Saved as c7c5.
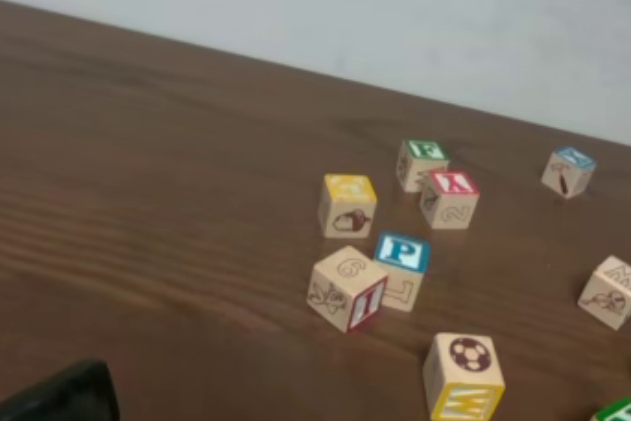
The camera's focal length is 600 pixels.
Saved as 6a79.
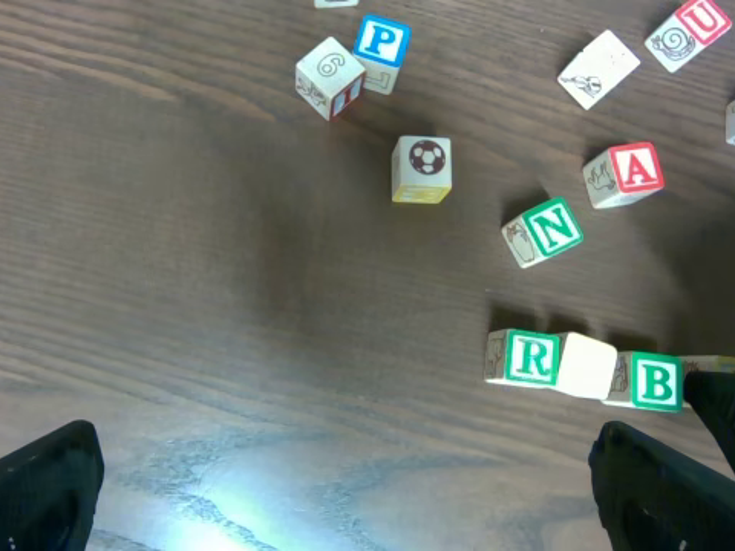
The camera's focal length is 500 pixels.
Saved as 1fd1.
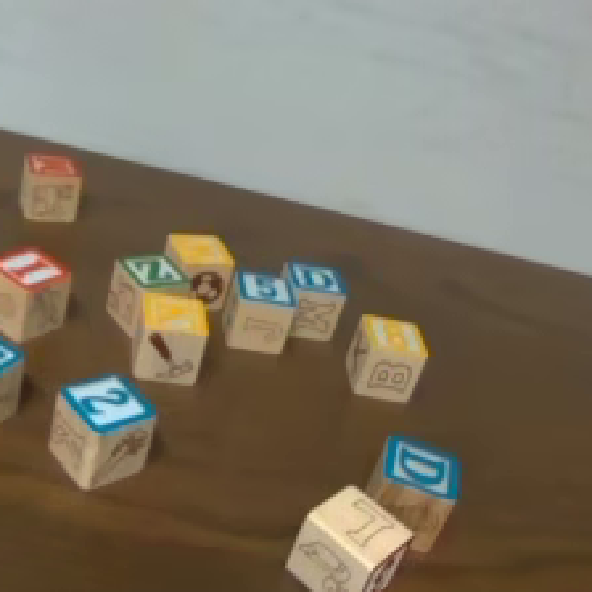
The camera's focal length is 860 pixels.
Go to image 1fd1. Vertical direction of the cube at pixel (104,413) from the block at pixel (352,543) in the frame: up
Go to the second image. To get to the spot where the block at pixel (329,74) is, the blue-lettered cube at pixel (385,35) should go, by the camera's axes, 3.3 cm left, 2.6 cm down and 0.8 cm back.
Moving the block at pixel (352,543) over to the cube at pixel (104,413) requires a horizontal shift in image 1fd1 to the left.
